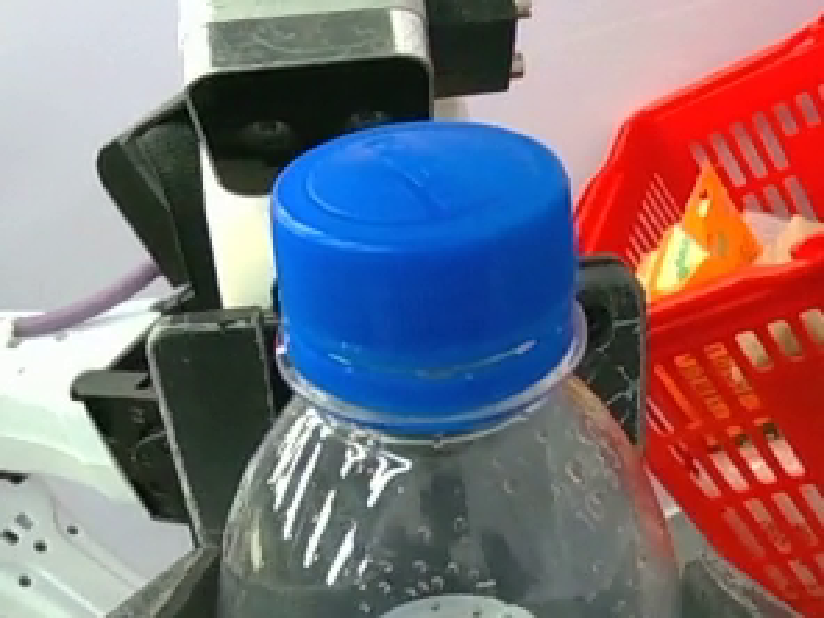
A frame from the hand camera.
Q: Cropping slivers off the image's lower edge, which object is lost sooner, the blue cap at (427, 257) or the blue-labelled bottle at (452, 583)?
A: the blue-labelled bottle
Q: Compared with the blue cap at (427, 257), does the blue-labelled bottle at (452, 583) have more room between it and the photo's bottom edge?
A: no
